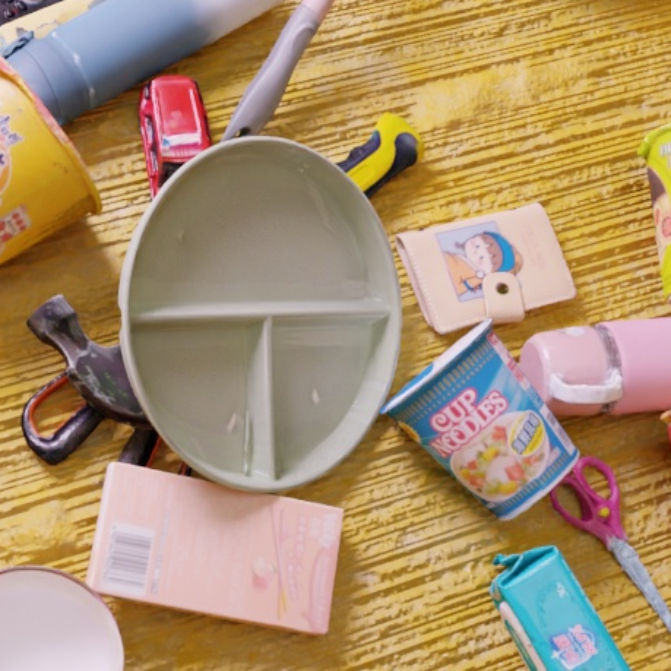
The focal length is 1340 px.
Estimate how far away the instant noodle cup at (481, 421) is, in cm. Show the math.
Edges: (433, 362), (547, 494)
True size ≈ 11.7 cm
Size in pixels = √((547 − 433)² + (494 − 362)²) = 174 px
Depth = focal length × true size / size in pixels = 1340 × 11.7 / 174 = 90.1 cm
